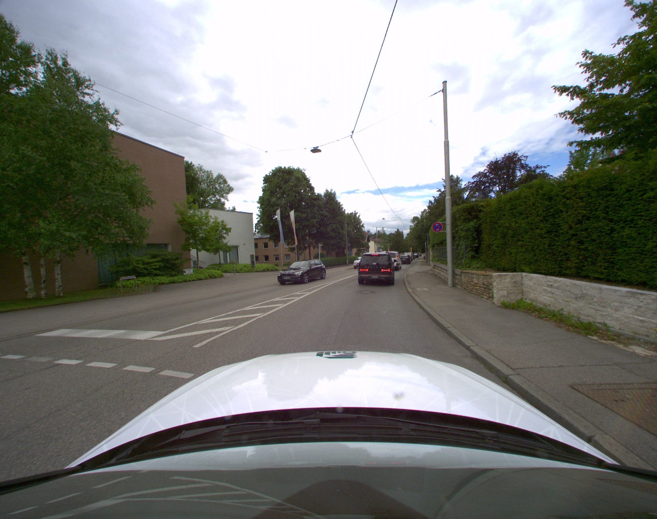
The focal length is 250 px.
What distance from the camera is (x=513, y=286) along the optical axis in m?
6.75

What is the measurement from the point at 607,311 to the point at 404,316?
3666mm

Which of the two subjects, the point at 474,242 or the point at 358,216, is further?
the point at 358,216

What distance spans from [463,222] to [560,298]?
15.5ft

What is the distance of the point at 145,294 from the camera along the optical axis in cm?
1231

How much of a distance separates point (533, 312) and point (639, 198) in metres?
2.79

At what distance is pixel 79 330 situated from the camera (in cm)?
592

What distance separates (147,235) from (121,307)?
435 centimetres

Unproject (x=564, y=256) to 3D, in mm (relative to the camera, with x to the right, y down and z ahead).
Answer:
(5279, -40, 5597)

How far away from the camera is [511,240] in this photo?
290 inches

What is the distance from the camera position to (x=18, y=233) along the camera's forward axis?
8640mm

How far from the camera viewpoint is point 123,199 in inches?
417

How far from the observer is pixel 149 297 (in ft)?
35.6

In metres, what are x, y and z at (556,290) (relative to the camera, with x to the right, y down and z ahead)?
(4.99, 0.71, 5.49)

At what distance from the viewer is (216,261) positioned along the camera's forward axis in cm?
2865

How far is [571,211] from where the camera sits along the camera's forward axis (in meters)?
5.43

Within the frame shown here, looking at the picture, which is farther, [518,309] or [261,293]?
[261,293]

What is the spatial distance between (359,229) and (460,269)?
4099 cm

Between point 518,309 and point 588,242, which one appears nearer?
point 588,242

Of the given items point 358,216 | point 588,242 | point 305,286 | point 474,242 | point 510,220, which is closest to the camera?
point 588,242

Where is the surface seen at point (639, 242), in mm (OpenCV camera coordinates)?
(5098, -257, 4084)

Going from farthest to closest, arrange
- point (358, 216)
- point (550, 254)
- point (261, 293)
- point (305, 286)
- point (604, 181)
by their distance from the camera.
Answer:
point (358, 216), point (305, 286), point (261, 293), point (550, 254), point (604, 181)

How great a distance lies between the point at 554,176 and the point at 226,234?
2663 centimetres
